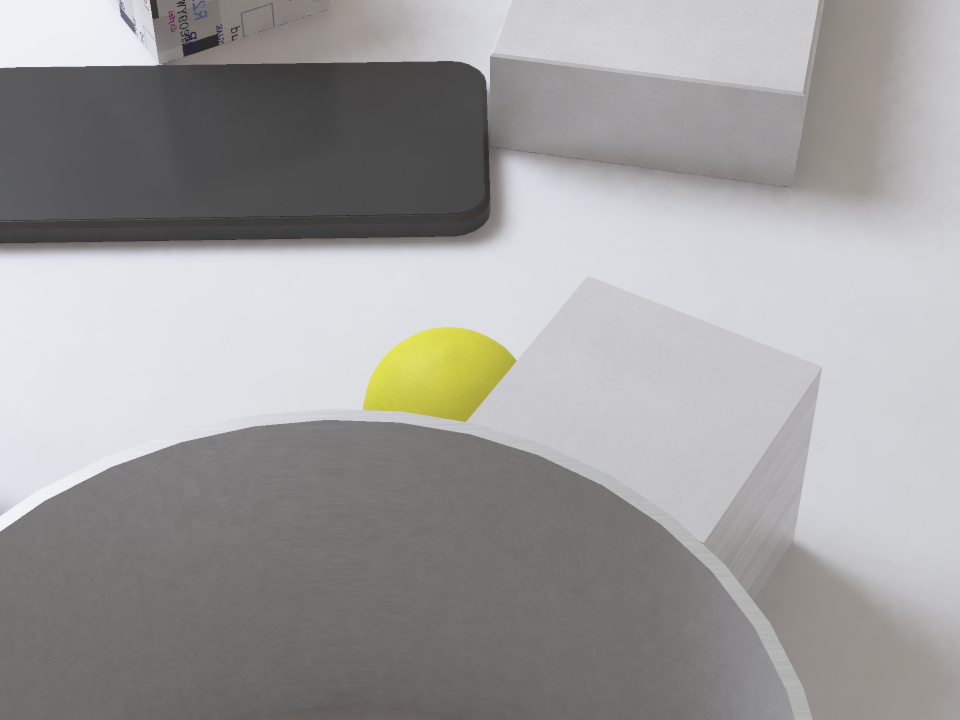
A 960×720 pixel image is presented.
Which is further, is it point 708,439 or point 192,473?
point 708,439

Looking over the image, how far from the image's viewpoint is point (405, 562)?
0.413 metres

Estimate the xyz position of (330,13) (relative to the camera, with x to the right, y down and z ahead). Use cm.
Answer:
(-4.9, -11.5, 65.0)

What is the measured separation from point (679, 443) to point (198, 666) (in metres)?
0.115

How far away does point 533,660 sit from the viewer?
0.421m

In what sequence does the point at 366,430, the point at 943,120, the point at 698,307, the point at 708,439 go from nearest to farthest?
1. the point at 366,430
2. the point at 708,439
3. the point at 698,307
4. the point at 943,120

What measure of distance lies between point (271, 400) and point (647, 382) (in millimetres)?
123

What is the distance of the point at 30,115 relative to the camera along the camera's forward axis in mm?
598

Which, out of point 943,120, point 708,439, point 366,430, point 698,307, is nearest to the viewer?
point 366,430

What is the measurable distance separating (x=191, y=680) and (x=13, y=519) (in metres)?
0.076

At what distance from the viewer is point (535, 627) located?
41.3 cm

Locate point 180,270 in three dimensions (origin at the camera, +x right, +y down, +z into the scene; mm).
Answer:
(-85, -25, 559)

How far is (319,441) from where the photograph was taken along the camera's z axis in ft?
1.277

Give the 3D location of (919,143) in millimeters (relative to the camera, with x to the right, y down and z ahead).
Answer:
(134, -66, 599)

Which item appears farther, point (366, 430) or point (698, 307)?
point (698, 307)

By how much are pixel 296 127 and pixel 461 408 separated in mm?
158

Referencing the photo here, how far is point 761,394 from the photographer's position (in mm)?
438

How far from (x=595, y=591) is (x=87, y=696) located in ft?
0.357

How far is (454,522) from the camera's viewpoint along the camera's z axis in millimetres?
401

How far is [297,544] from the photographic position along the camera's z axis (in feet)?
1.342

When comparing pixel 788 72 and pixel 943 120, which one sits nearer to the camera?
pixel 788 72

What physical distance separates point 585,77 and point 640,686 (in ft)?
0.746

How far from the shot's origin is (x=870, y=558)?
0.483 m
